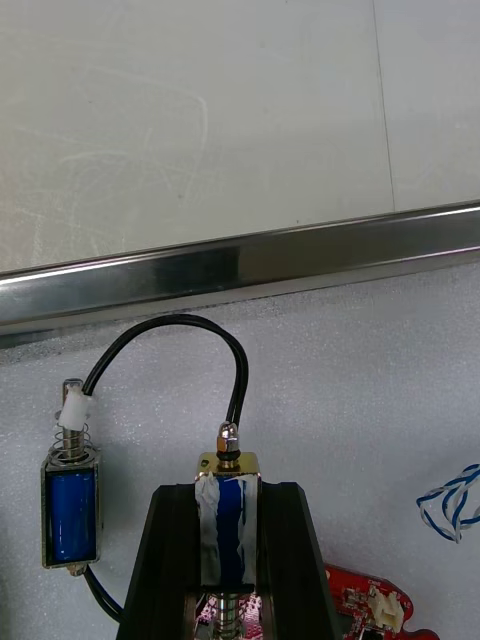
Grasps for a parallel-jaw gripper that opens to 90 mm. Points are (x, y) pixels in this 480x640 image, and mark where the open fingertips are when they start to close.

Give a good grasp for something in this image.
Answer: [[18, 474], [144, 470]]

